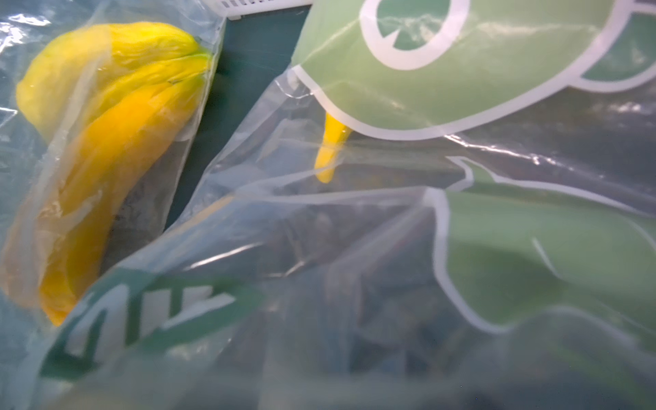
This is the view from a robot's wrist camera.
distance from fingertips to the yellow banana at <110, 49> (cm)? Leave out the unit.

22.7

